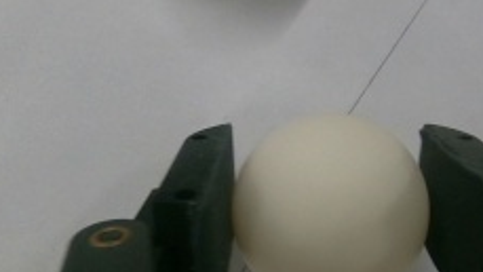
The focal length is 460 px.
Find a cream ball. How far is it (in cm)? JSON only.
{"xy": [332, 211], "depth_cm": 8.4}
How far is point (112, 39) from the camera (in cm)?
12.2
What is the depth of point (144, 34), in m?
0.12
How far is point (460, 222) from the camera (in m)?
0.09
